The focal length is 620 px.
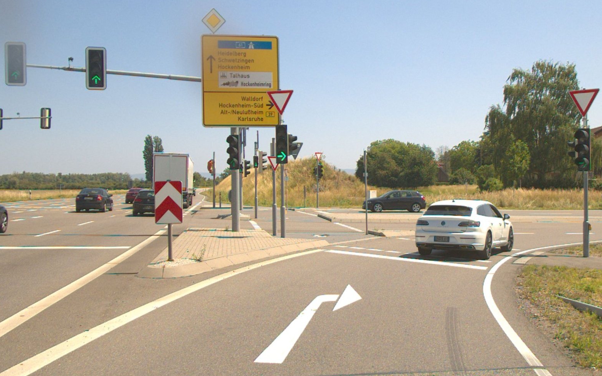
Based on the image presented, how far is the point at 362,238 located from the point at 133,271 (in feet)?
34.8

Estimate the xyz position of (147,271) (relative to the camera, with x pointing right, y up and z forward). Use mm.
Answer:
(-2710, -1405, 11177)

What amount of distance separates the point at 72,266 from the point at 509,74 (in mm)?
72623

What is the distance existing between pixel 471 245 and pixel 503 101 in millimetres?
65231

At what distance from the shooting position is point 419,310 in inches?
317

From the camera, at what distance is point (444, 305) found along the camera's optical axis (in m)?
8.38

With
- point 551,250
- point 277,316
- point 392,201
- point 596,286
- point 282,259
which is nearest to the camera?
point 277,316

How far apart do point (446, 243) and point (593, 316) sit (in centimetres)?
709

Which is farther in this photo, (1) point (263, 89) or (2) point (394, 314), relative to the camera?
(1) point (263, 89)

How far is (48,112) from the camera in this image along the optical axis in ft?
140

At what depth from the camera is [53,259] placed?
13809 millimetres

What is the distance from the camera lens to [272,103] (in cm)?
1925

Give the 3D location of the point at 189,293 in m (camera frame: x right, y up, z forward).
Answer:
(-1.65, -1.50, 9.35)

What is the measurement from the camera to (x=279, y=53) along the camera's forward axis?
2181 cm

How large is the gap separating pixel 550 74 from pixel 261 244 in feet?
218

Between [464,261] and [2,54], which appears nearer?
[464,261]

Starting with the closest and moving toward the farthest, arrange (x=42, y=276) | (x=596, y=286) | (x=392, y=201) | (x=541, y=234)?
(x=596, y=286) < (x=42, y=276) < (x=541, y=234) < (x=392, y=201)

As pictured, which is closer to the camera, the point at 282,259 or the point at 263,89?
the point at 282,259

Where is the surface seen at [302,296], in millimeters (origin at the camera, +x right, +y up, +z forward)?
(26, -1518, 9103)

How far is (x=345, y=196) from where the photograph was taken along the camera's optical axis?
209ft

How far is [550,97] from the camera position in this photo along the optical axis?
7433 cm

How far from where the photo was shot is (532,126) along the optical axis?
3018 inches

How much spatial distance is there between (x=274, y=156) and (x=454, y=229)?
9198mm
